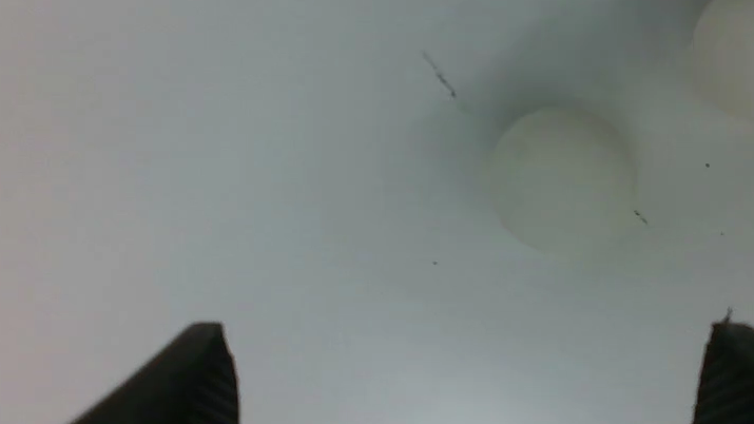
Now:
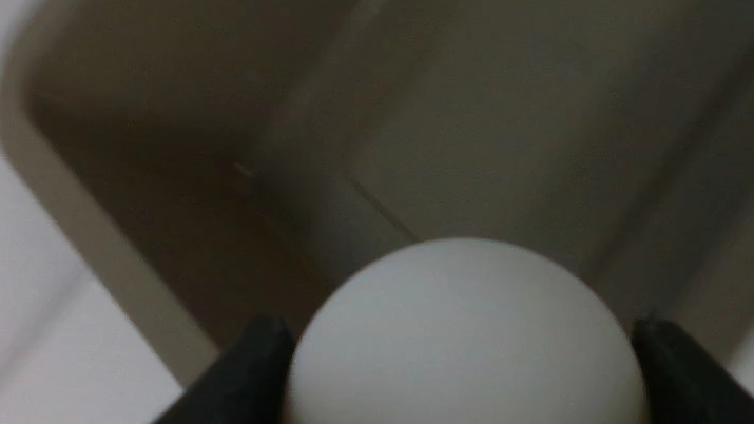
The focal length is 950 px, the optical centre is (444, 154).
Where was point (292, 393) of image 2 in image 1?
on the gripper
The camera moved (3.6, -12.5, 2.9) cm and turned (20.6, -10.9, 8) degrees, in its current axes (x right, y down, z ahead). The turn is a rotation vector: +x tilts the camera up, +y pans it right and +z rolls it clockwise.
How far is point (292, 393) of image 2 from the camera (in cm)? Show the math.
In image 1: it moves with the camera, so can't triangulate
Depth by eye ≈ 10.2 cm
